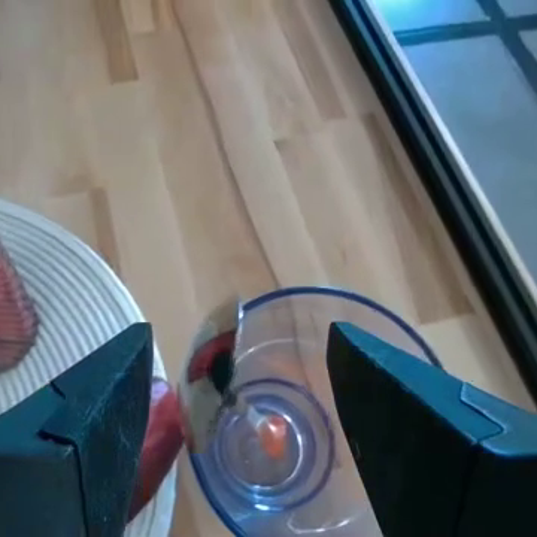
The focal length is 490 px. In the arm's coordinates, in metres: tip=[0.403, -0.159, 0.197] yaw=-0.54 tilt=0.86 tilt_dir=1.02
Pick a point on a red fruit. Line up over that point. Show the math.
Red fruit: pixel (164, 427)
Spot straight below the gripper: (221, 462)
Offset right in the image ≈ -0.029 m
Offset up in the image ≈ 0.010 m
Image right, in the arm's axes = (cos(yaw), sin(yaw)) = (cos(-0.54), sin(-0.54)) = (0.858, -0.514)
Image up, in the arm's axes = (-sin(yaw), cos(yaw)) = (0.514, 0.858)
Move = offset right · image right + offset up · image up = -0.029 · (0.858, -0.514) + 0.010 · (0.514, 0.858) = (-0.020, 0.023) m
New position = tip + move = (0.403, -0.159) + (-0.020, 0.023) = (0.383, -0.136) m
Length of the move = √((-0.020)² + 0.023²) = 0.030 m
Lined up to begin with (within 0.02 m)? 0.030 ≥ 0.02, so no
